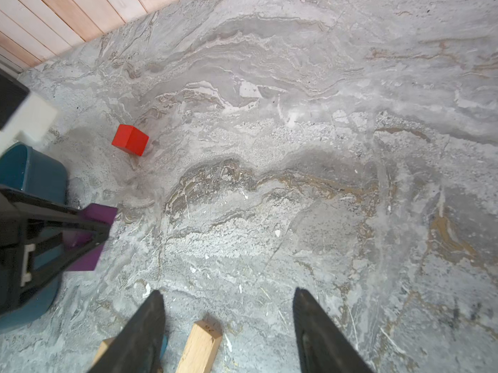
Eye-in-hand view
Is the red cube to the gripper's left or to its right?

left

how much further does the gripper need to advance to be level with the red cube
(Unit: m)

0.234

